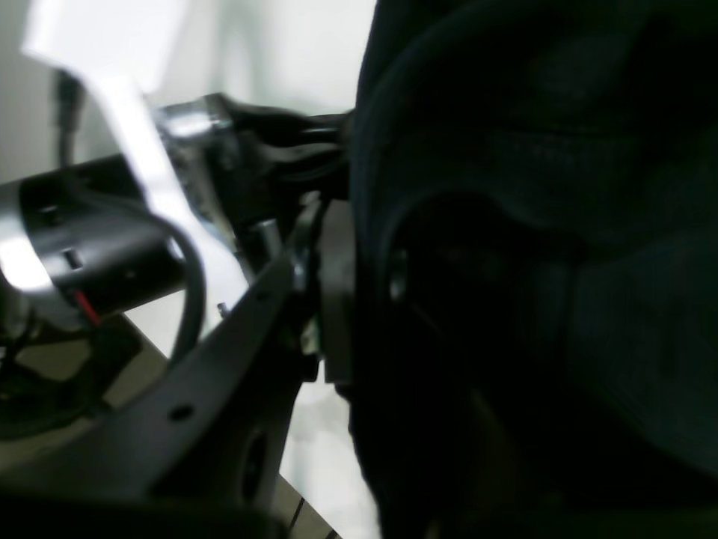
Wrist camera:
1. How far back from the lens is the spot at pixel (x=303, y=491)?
The depth is 0.239 m.
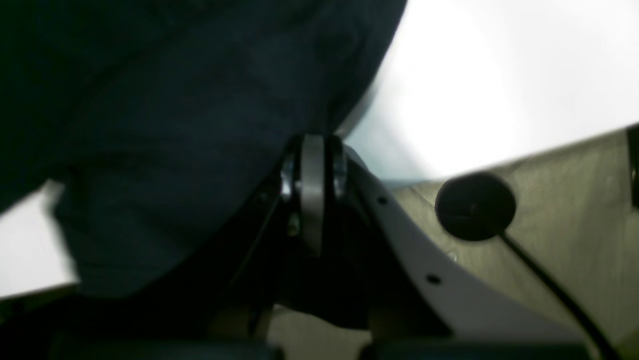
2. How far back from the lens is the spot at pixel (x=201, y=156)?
The depth is 0.158 m.
